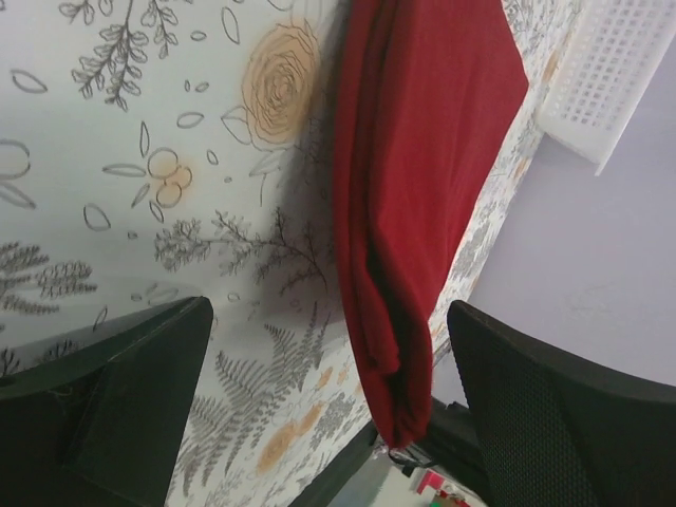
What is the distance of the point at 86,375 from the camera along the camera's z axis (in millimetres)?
78

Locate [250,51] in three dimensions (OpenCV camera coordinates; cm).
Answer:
(-2.3, -6.1, 12.1)

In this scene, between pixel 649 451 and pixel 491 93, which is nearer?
pixel 649 451

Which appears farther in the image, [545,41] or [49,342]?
[545,41]

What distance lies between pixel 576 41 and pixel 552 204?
302 mm

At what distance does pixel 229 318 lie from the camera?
0.171m

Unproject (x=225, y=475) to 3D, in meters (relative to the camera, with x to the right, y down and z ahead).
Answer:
(-0.059, 0.125, 0.234)

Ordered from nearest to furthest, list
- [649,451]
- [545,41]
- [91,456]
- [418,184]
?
[649,451]
[91,456]
[418,184]
[545,41]

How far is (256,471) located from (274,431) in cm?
3.1

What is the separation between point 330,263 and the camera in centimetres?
22.8

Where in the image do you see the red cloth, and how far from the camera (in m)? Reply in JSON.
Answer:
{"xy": [423, 158], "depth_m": 0.190}

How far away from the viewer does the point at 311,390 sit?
0.292 m

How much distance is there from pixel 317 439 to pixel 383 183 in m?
0.281

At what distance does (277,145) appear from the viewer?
0.490 feet

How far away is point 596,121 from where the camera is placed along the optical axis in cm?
53.0

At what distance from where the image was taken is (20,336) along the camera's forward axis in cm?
10.0

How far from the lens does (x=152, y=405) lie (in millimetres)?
104

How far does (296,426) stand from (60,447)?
0.247 metres
